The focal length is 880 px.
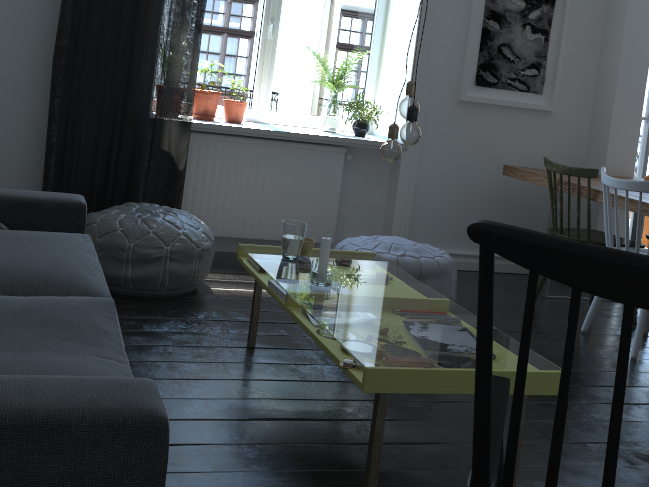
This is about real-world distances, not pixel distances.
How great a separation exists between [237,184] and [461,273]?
1545mm

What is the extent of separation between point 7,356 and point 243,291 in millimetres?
2421

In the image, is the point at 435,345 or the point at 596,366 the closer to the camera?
the point at 596,366

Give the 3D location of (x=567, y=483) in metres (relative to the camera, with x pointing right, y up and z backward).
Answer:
(0.72, -0.71, -2.82)

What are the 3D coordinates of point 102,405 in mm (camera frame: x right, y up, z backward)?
(-402, -290, -1633)

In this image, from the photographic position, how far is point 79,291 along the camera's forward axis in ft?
9.02

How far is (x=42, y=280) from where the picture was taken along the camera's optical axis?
2761mm

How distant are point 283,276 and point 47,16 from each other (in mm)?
4558

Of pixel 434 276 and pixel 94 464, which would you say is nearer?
pixel 94 464

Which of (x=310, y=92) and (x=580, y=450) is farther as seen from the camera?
(x=310, y=92)

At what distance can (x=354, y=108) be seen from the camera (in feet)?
17.8

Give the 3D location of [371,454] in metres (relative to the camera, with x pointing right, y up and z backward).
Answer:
(0.12, -0.55, -2.46)

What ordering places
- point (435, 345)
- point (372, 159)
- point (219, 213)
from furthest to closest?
point (435, 345), point (372, 159), point (219, 213)

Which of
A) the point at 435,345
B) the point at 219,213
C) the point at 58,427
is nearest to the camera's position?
the point at 58,427

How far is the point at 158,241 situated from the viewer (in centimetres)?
405

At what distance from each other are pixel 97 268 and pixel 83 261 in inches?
2.1

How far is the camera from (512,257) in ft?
2.98

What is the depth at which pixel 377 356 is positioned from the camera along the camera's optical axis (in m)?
8.73

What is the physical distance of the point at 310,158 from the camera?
207 inches

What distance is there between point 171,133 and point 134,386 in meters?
3.21

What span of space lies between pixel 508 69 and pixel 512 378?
11.3 ft

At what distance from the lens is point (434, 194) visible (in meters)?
5.56

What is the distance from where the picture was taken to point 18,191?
11.8ft
